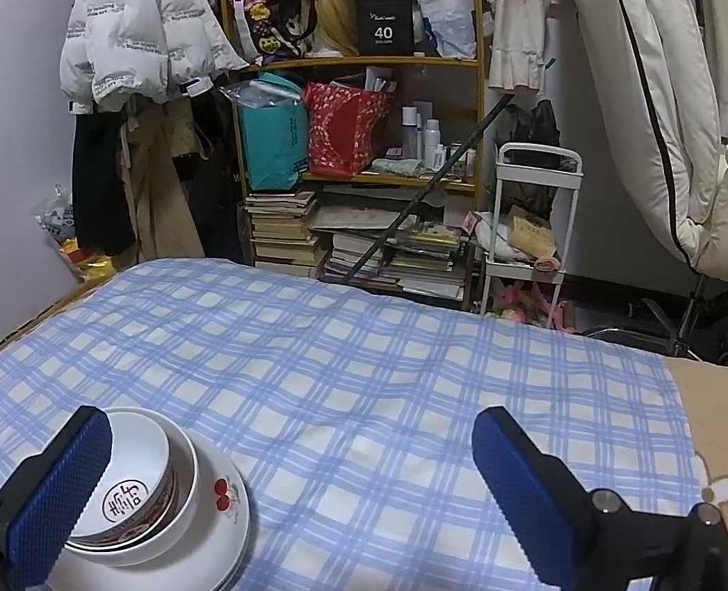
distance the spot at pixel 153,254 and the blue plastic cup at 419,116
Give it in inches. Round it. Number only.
can't see any blue plastic cup
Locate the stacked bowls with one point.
155,528
